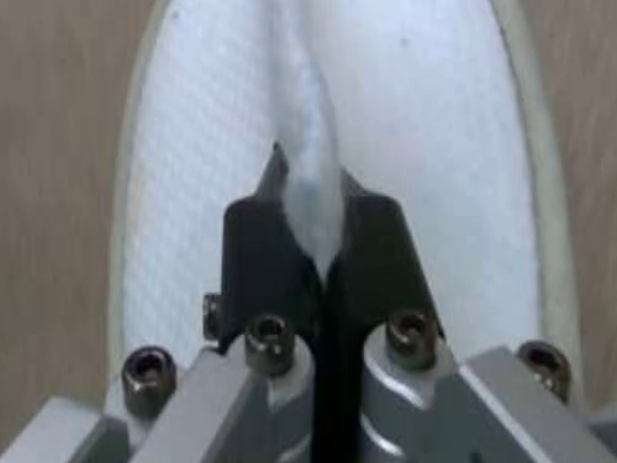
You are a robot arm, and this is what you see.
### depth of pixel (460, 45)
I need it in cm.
Somewhere near 16.4 centimetres.

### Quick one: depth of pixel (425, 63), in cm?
It's 16.4 centimetres away.

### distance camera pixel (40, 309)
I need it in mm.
Estimated at 251 millimetres.

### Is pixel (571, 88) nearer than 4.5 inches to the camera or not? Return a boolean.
False

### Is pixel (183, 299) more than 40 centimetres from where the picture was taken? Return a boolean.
False

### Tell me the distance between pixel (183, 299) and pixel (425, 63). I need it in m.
0.082 metres

